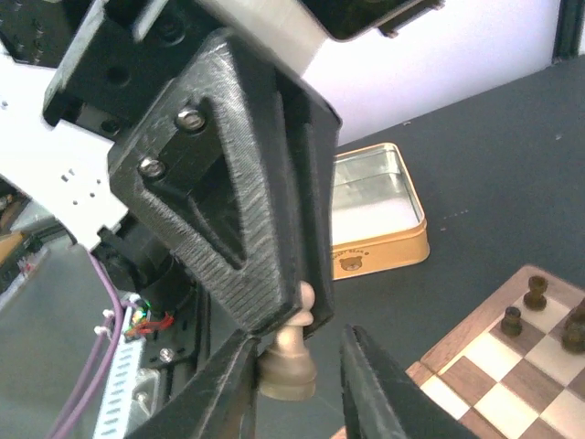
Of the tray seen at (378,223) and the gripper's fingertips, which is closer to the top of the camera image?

The tray seen at (378,223).

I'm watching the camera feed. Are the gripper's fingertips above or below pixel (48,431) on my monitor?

Above.

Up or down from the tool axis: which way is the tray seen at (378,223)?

Down.

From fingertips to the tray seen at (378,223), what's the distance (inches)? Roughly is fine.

16 inches.

